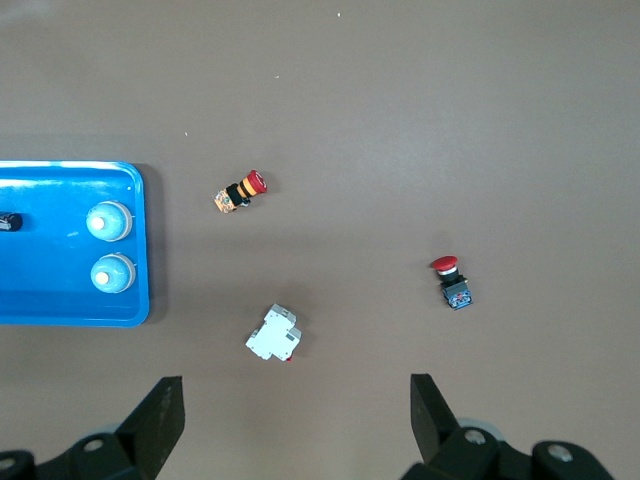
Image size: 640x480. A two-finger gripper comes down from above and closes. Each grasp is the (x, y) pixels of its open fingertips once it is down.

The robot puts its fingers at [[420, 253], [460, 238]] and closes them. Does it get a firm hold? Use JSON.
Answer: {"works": false, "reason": "misses"}

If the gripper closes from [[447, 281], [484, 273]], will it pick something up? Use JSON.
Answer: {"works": false, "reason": "finger_hits_object"}

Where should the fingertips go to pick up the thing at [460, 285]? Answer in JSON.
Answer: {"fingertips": [[433, 286], [469, 274]]}

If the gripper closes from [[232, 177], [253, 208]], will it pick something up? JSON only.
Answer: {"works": true}

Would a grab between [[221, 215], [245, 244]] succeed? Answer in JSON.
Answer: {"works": false, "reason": "misses"}

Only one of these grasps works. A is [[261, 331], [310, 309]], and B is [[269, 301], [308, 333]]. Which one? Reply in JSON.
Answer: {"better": "B", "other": "finger_hits_object"}

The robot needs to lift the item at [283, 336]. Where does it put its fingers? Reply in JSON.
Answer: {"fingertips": [[252, 321], [303, 342]]}

